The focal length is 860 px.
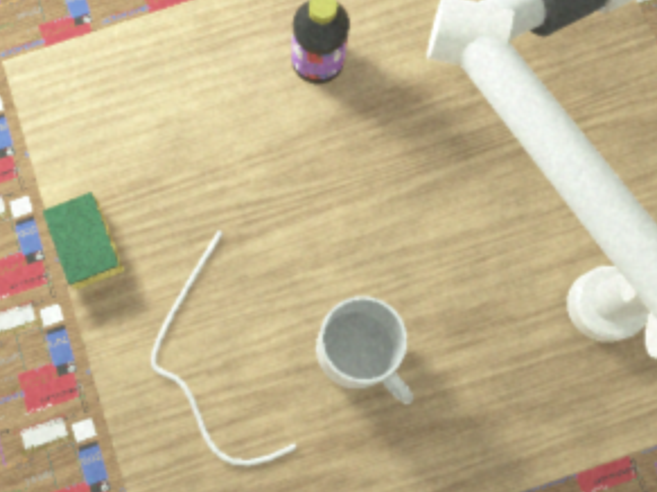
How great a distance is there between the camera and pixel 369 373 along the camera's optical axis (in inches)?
38.03

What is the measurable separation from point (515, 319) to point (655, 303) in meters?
0.261

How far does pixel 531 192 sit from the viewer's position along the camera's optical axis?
1029 millimetres

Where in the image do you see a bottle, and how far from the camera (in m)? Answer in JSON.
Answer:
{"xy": [319, 39], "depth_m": 0.947}

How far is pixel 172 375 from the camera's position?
95.1 cm

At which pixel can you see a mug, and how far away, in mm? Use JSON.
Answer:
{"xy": [364, 346], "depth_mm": 973}

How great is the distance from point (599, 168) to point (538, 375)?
296mm

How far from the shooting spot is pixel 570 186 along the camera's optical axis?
780 mm

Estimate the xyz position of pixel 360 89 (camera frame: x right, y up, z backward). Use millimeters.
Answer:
(37, 190, -1048)

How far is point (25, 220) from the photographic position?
1749 millimetres

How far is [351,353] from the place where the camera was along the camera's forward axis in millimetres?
970

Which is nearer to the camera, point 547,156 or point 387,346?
point 547,156

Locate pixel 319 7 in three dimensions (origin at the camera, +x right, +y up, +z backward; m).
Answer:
(-0.011, 0.255, -0.922)

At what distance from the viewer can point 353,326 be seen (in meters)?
0.977

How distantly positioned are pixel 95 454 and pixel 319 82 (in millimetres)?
970

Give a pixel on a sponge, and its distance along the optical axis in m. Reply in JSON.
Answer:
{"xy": [82, 240], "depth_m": 0.950}

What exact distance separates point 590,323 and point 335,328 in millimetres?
275

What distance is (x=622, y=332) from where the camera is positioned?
0.961 m
